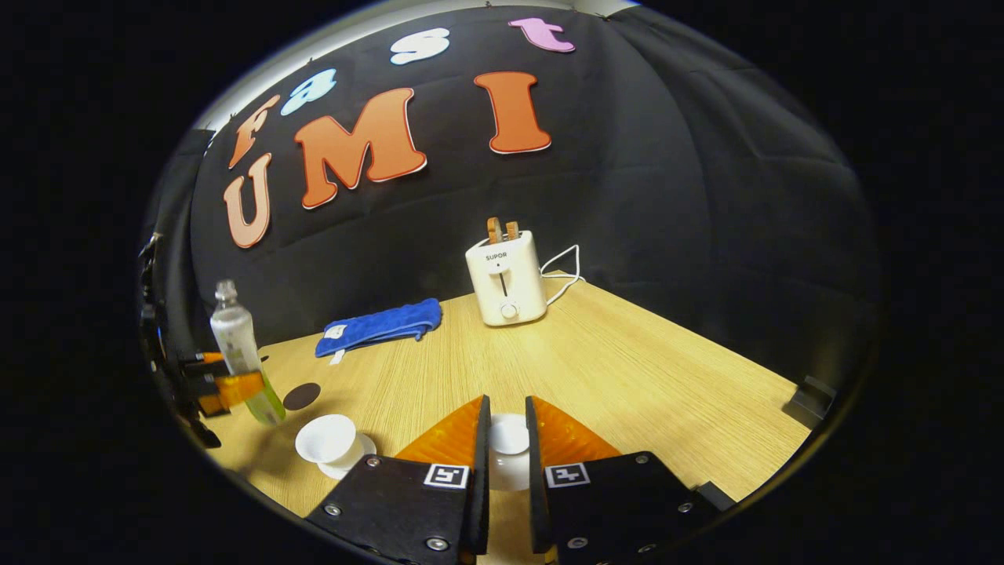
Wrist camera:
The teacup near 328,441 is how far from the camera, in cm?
I'd estimate 14.9 cm.
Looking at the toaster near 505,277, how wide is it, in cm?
12.2 cm wide.
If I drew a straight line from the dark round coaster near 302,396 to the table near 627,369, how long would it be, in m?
I'd say 0.541 m.
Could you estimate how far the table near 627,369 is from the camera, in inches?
It's 10.3 in away.
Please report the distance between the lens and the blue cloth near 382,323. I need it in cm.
Its depth is about 56.5 cm.
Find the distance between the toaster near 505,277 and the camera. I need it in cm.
43.0 cm from the camera.
